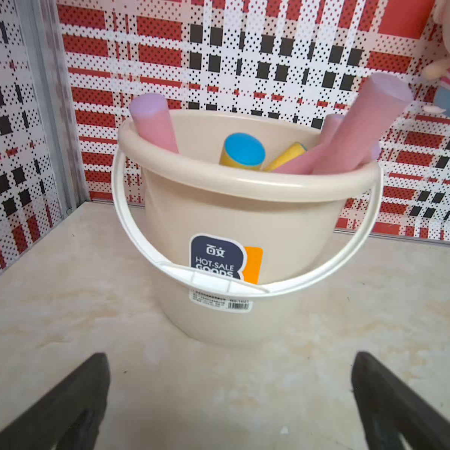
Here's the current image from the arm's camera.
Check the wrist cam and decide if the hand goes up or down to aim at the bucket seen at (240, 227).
up
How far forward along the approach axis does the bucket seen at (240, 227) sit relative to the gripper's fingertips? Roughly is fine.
8cm
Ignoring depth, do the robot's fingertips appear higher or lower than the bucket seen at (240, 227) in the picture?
lower
